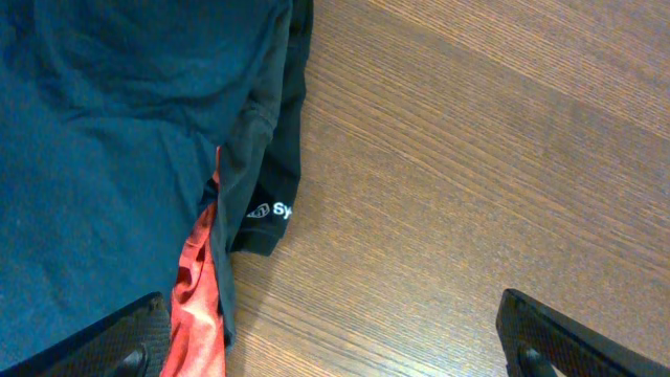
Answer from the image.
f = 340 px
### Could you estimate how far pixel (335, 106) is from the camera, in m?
0.273 m

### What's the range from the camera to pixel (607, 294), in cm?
26.4 cm

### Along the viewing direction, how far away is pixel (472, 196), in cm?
26.9 cm

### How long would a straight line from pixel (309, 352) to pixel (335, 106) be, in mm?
197 mm

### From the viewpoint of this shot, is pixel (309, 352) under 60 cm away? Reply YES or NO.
YES

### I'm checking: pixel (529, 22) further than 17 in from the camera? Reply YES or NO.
NO

